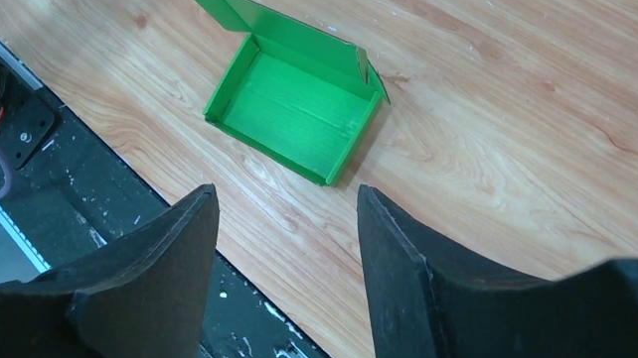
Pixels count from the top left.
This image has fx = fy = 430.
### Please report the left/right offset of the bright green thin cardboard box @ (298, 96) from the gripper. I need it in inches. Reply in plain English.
Seen from the wrist camera, the bright green thin cardboard box is offset from the fingertips by 0.6 inches right.

